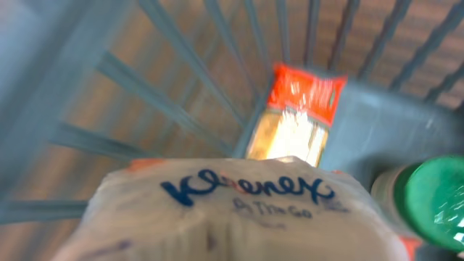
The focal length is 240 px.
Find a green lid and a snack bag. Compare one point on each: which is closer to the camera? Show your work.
Green lid: pixel (435, 203), depth: about 16.7 cm
Snack bag: pixel (301, 115), depth: about 26.0 cm
Depths: 16.7 < 26.0
Closer: green lid
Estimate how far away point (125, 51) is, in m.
0.114
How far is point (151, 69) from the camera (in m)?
0.133
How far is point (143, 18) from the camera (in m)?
0.115
